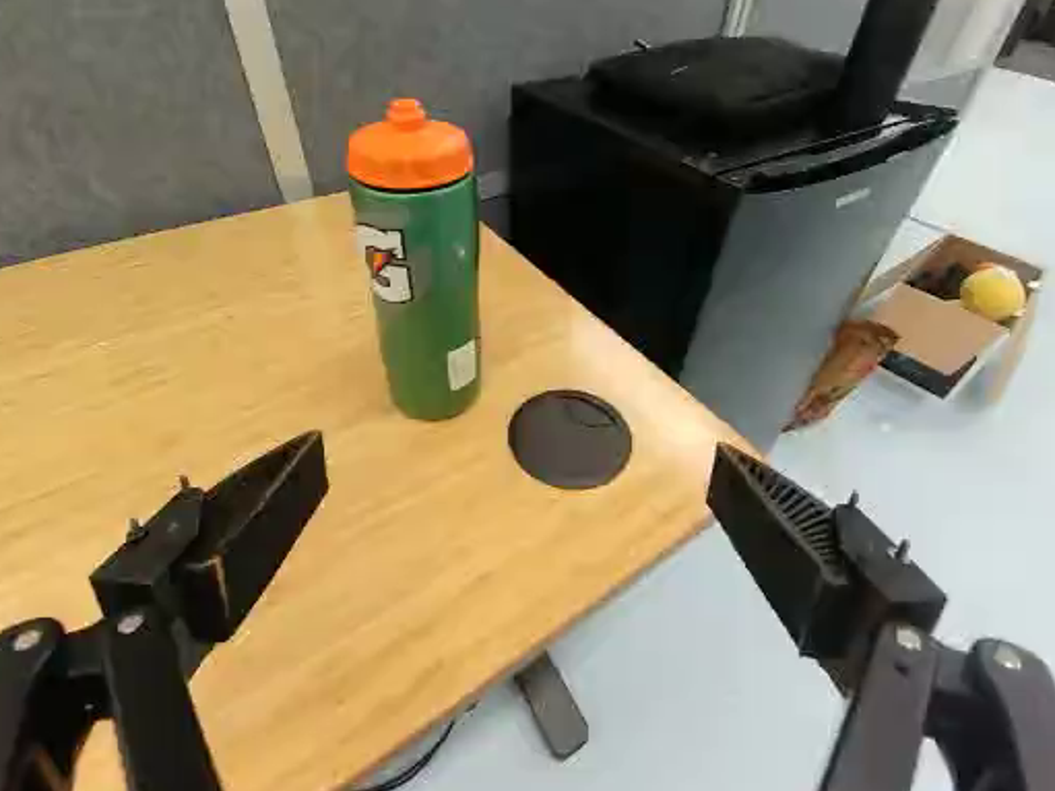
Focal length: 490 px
- The green bottle — how long is it?
- 21.5 centimeters
- How broad is the green bottle?
- 6.6 centimeters
- How far off is the wooden table from whoever took this picture?
- 41.4 centimeters
- In this picture, how far from the camera is the green bottle?
- 29.7 centimeters
